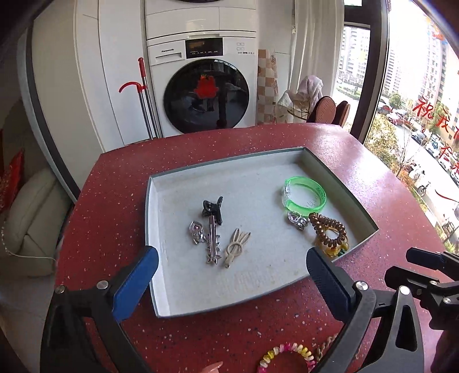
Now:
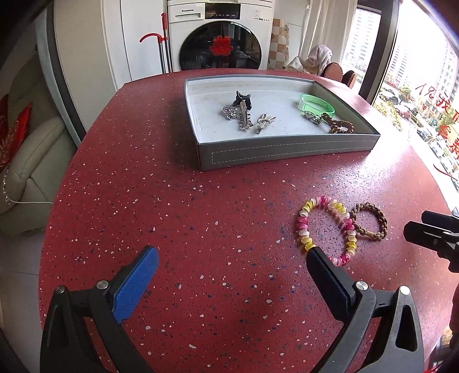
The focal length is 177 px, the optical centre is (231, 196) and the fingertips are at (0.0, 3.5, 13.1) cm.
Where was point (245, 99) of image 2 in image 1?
[215, 211]
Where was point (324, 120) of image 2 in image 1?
[310, 222]
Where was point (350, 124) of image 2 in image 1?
[341, 227]
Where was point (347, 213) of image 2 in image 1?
[310, 357]
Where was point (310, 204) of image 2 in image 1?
[271, 355]
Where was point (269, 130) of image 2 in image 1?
[241, 259]
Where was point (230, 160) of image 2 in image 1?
[195, 311]
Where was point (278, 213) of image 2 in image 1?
[239, 366]
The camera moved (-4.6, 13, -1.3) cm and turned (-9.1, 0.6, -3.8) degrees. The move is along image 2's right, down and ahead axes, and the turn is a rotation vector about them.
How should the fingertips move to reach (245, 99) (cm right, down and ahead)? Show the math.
Match in image 1: (215, 211)
Lens distortion: too large to triangulate
Depth by eye ≈ 24.5 cm
Right of the camera ≈ 2.3 cm
Down from the camera ≈ -14.9 cm
From the fingertips = (right, down, depth) - fingertips = (2.3, -14.9, 24.5) - (0.0, 3.5, 13.1) = (2.3, -18.4, 11.4) cm
Between the fingers? no
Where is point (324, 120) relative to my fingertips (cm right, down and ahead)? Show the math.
Match in image 1: (310, 222)
Lens distortion: too large to triangulate
Depth by eye ≈ 25.0 cm
Right of the camera ≈ 15.6 cm
Down from the camera ≈ -12.8 cm
From the fingertips = (right, down, depth) - fingertips = (15.6, -12.8, 25.0) - (0.0, 3.5, 13.1) = (15.6, -16.3, 11.9) cm
Between the fingers? no
